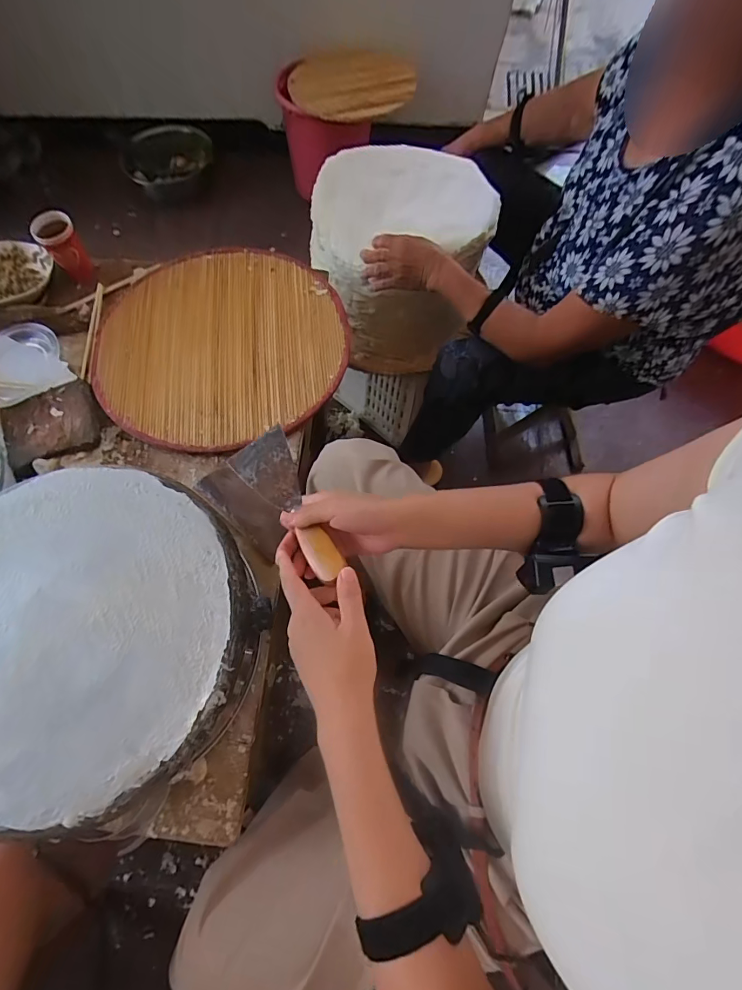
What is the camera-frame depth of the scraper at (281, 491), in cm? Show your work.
Edges: (251, 442), (343, 568)
Actual size parallel to the image plane ≈ 15.4 cm
Size in the image = √((343 − 251)² + (568 − 442)²) = 156 px
Focal length ≈ 430 px
Distance = focal length × actual size / size in the image = 430 × 15.4 / 156 = 42.4 cm
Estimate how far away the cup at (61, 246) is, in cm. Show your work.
Edges: (35, 215), (93, 275)
Actual size parallel to the image plane ≈ 15.3 cm
Size in the image = √((93 − 35)² + (275 − 215)²) = 83 px
Distance = focal length × actual size / size in the image = 430 × 15.3 / 83 = 79.3 cm
